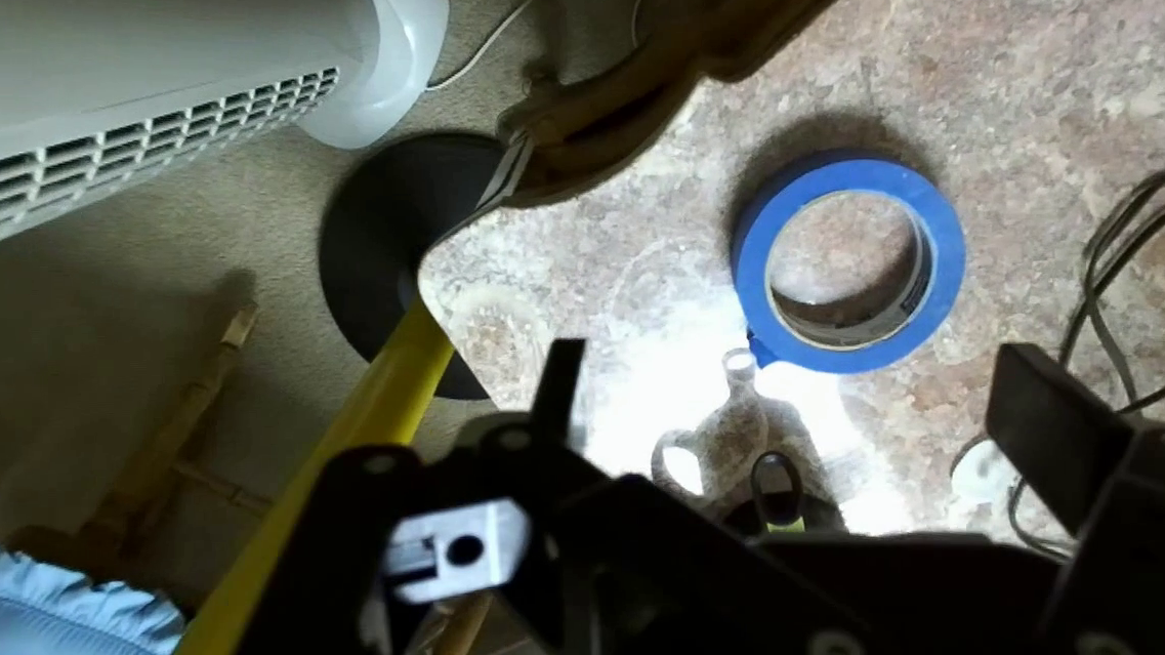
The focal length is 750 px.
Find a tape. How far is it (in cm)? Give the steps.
Pixel: (836, 349)
Opposite edges: (732, 261), (964, 261)
Apparent size = 964 - 732 = 232 px
Actual size ≈ 10.9 cm
Distance from the camera = focal length · actual size / apparent size = 750 · 10.9 / 232 = 35.2 cm
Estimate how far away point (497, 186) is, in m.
0.476
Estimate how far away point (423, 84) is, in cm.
92.3
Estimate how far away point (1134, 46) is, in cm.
34.1
